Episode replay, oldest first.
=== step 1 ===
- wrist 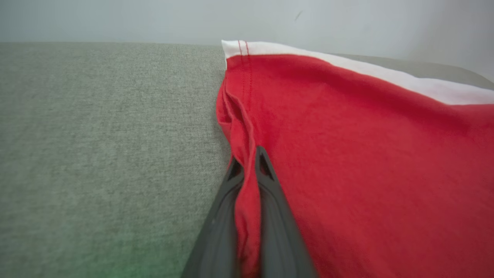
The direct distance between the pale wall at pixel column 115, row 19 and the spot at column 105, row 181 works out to 33 cm.
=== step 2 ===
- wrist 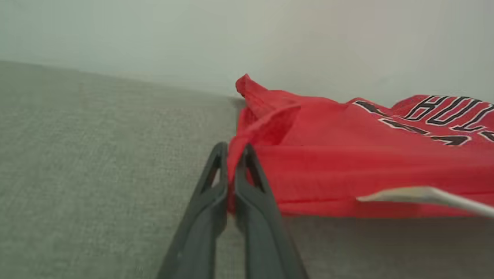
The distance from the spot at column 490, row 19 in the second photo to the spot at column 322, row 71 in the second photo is 28 cm.
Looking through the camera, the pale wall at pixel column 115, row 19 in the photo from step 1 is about 29 cm away.
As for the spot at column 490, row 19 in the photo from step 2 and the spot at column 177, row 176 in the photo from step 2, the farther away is the spot at column 490, row 19 in the photo from step 2.
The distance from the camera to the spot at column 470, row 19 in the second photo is 44 cm.
